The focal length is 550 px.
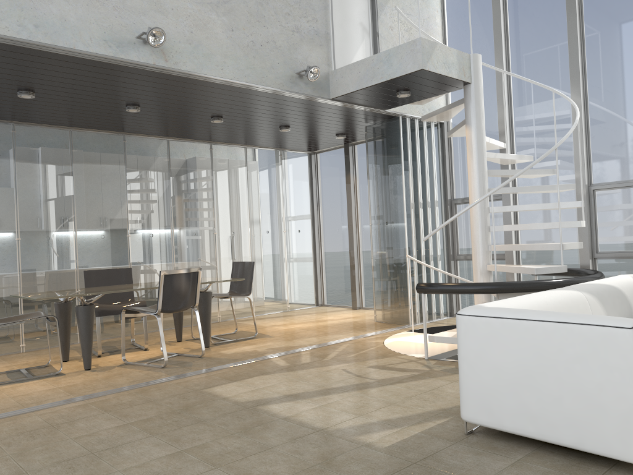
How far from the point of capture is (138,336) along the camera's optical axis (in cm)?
722

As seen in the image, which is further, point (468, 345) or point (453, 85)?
point (453, 85)

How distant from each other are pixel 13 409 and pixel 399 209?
4735 mm

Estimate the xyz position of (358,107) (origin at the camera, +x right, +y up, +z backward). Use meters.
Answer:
(0.49, 1.53, -6.45)

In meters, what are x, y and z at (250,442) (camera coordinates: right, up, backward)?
(-0.37, -1.16, -3.11)

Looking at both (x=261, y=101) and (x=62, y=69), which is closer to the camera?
(x=62, y=69)

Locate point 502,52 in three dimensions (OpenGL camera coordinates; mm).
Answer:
(2335, 2320, -6869)

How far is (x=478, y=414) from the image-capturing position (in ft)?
9.66

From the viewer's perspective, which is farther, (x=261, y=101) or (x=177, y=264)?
(x=177, y=264)

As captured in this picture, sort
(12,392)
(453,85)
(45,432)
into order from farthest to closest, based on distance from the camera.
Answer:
(453,85)
(12,392)
(45,432)

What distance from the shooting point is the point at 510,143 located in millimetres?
6905

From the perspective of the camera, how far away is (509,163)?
21.3 feet

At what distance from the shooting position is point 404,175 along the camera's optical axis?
7.11 metres

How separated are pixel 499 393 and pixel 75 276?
18.5 feet

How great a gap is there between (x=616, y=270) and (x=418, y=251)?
7.50 feet

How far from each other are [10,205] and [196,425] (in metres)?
4.32

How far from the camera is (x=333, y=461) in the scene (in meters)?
2.78

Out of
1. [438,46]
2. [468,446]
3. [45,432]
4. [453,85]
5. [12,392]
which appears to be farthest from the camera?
[453,85]

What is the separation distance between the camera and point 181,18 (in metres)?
4.87

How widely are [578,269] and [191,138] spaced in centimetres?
534

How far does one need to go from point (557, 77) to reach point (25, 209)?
6477mm

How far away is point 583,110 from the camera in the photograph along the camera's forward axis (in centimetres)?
622

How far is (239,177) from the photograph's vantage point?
8568mm
